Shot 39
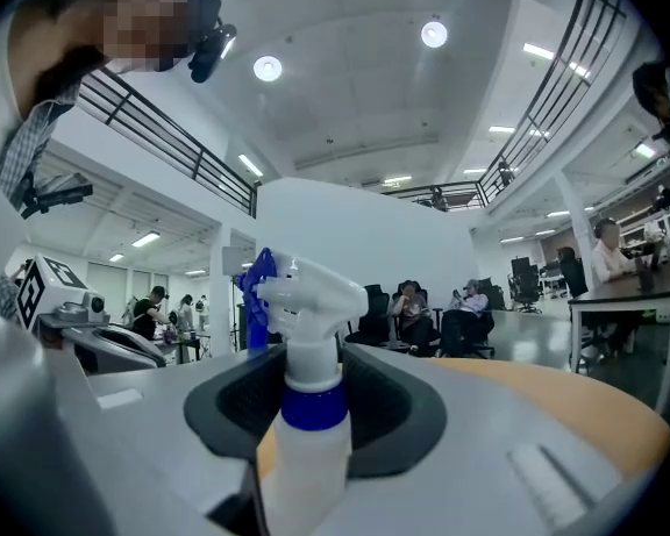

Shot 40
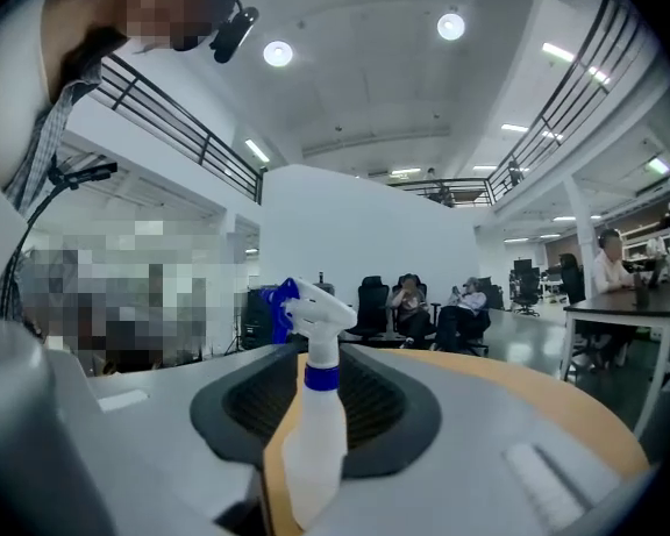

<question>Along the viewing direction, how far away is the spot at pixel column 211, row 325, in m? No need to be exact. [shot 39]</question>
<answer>About 1.9 meters</answer>
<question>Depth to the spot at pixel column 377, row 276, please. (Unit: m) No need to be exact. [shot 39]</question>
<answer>About 2.3 meters</answer>
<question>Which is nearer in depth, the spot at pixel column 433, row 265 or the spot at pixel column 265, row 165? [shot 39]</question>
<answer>The spot at pixel column 433, row 265</answer>
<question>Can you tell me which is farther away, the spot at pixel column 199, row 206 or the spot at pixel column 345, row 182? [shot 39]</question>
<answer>The spot at pixel column 345, row 182</answer>
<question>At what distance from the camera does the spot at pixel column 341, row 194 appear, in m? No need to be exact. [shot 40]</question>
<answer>About 2.5 meters</answer>
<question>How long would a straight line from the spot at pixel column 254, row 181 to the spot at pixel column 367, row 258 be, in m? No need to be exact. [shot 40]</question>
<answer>About 2.4 meters</answer>
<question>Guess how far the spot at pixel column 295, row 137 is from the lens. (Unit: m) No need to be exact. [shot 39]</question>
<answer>About 3.5 meters</answer>
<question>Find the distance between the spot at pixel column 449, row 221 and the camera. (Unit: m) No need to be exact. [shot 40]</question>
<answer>About 2.3 meters</answer>
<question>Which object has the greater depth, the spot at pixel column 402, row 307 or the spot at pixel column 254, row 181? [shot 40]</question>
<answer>The spot at pixel column 254, row 181</answer>
